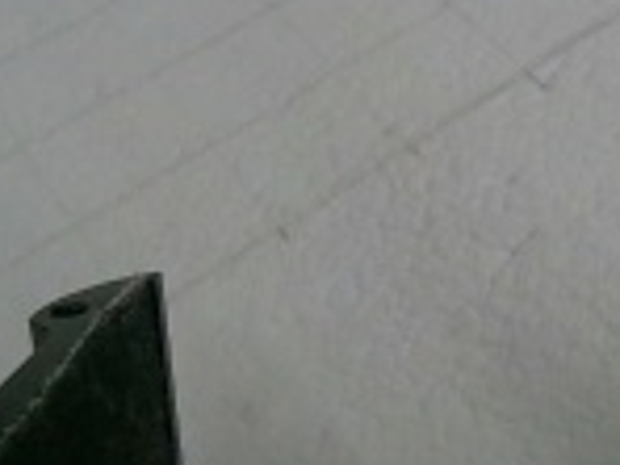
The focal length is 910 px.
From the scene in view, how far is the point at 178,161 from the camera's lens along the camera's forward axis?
0.478ft

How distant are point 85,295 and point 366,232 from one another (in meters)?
0.05

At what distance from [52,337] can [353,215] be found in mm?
61

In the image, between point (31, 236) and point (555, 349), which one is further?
point (31, 236)

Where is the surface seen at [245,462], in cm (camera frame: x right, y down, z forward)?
(-0.8, 2.9, 11.6)

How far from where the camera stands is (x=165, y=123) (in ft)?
0.49

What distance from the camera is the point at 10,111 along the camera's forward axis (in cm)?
15.7

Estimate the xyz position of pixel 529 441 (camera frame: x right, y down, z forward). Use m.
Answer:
(0.028, 0.026, 0.111)

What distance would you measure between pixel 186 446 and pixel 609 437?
0.05m

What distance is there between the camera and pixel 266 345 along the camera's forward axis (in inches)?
4.92

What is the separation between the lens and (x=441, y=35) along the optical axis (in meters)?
0.15

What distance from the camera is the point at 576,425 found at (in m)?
0.11

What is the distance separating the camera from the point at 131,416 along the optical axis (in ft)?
0.29

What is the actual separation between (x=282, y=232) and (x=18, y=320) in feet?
0.13

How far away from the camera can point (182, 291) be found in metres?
0.13

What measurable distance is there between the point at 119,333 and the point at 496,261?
6.0 cm

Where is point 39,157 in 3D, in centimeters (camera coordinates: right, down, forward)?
(-4.2, -1.2, 15.1)

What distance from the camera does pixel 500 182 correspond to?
13.4 cm

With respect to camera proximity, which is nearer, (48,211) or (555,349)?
(555,349)

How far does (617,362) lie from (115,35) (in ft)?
0.33
